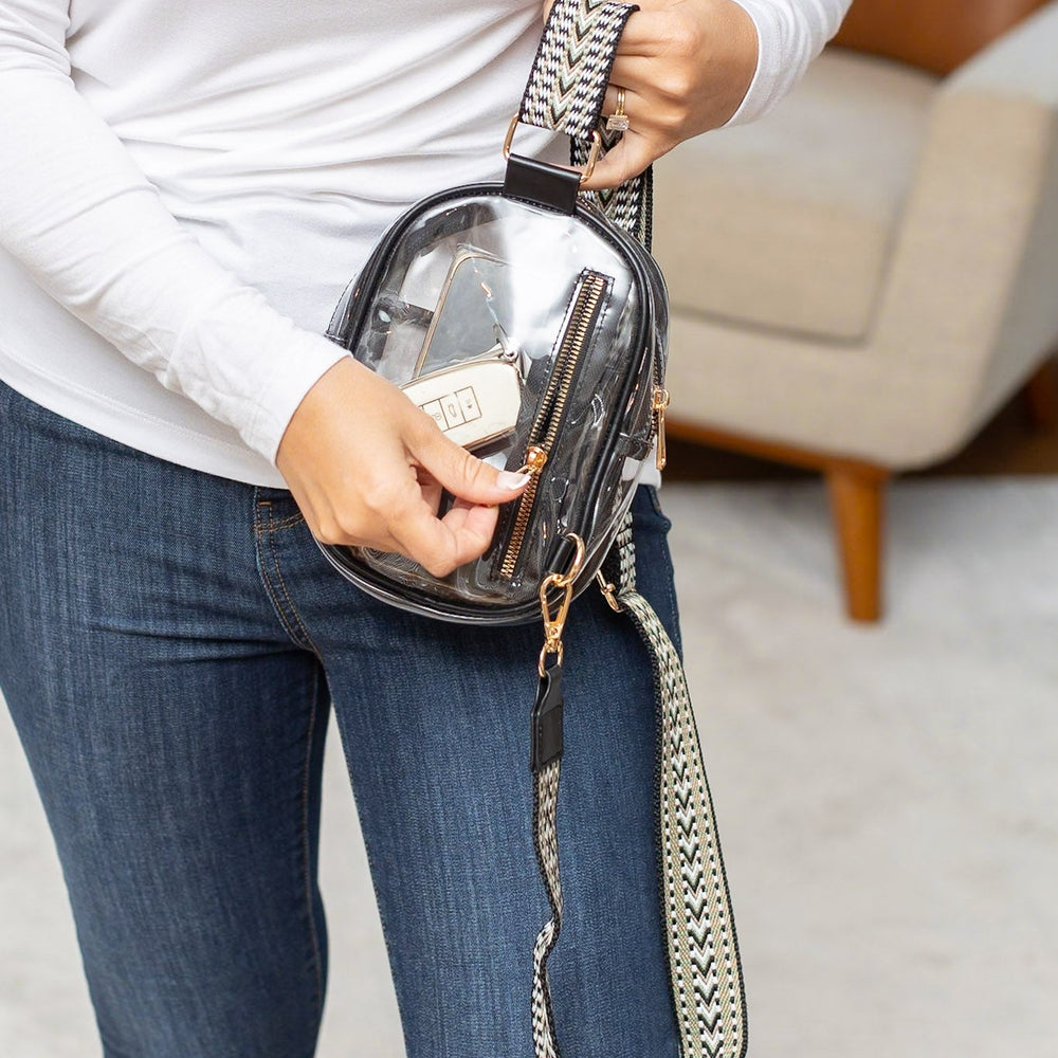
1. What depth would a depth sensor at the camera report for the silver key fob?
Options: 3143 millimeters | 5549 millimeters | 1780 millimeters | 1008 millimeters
1008 millimeters
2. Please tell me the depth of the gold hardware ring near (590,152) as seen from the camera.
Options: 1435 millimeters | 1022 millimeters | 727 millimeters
1022 millimeters
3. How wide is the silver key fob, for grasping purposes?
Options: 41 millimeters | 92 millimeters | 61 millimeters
41 millimeters
